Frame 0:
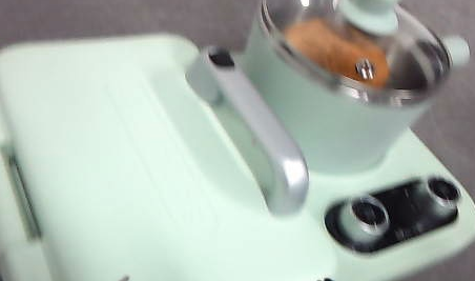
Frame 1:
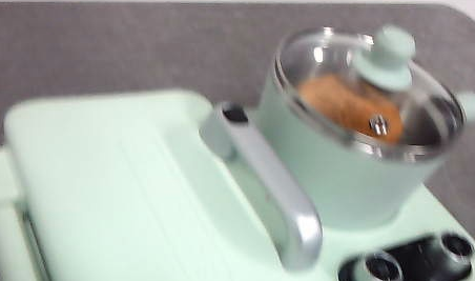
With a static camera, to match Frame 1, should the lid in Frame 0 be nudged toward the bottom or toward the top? toward the bottom
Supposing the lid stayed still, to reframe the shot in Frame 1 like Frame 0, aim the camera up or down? down
